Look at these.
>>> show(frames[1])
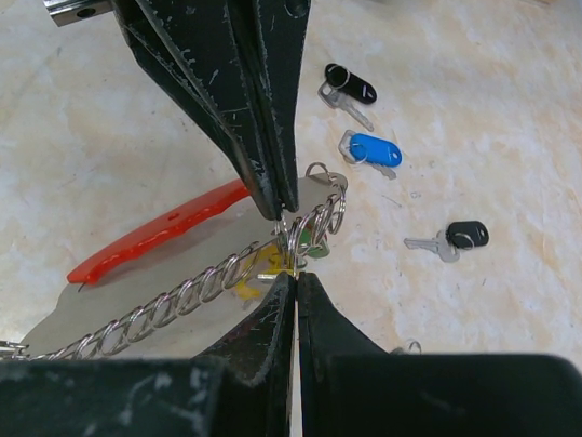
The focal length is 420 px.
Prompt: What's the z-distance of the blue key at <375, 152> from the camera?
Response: 321 mm.

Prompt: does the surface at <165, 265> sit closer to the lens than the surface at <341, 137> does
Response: Yes.

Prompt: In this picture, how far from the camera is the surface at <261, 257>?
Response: 171 mm.

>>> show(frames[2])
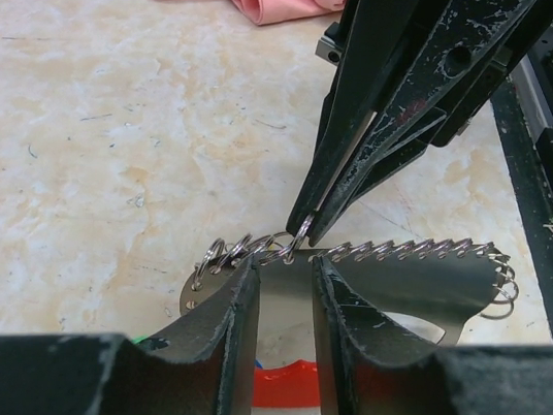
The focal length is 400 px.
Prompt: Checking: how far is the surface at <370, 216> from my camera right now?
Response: 277 mm.

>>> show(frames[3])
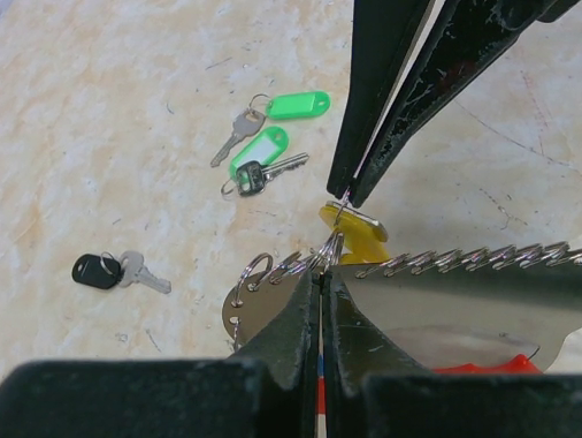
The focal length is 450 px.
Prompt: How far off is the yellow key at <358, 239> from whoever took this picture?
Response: 170 mm.

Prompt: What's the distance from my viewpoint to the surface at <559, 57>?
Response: 260 mm.

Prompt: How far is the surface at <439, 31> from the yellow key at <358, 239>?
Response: 87 mm.

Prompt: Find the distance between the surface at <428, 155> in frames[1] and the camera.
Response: 353 mm.

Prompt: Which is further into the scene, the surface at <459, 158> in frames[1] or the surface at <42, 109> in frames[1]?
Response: The surface at <459, 158> in frames[1].

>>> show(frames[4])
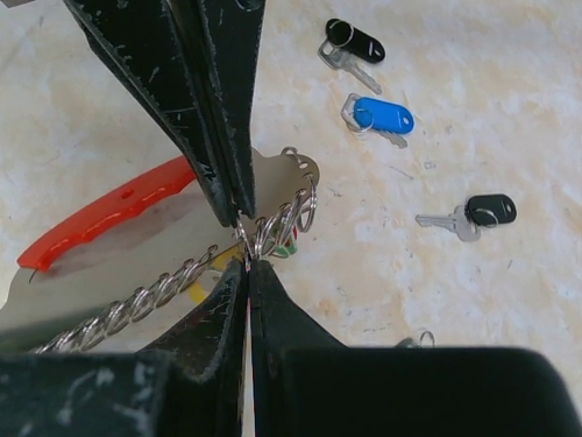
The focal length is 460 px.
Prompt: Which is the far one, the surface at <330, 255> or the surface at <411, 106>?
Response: The surface at <411, 106>.

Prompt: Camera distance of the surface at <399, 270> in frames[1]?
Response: 304 mm.

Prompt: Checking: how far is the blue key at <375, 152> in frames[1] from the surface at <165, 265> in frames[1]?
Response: 191 mm.

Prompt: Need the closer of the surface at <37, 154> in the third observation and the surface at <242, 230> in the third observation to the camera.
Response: The surface at <242, 230> in the third observation.

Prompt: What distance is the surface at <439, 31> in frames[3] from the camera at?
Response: 98 mm.

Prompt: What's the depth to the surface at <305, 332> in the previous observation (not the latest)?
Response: 93 mm.

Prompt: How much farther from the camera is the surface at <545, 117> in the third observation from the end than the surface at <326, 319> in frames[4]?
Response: 83 mm.

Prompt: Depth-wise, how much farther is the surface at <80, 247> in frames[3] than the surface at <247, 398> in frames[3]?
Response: 315 mm.

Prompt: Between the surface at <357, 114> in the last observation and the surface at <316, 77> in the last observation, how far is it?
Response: 37 mm.

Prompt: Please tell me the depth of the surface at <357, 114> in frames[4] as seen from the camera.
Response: 303 mm.

